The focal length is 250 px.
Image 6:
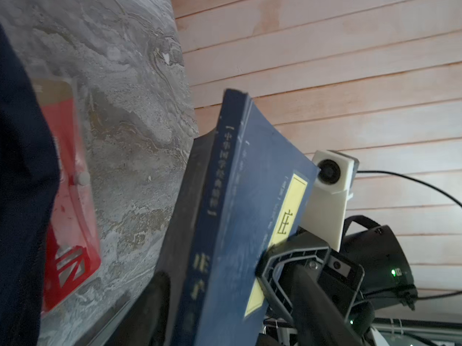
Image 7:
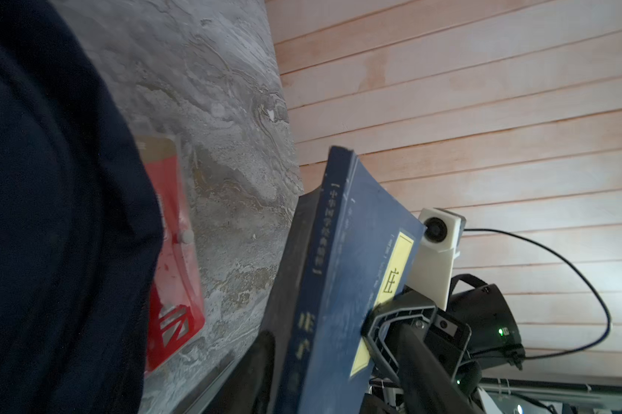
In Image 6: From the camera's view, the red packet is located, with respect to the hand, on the left.
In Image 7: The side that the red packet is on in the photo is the left.
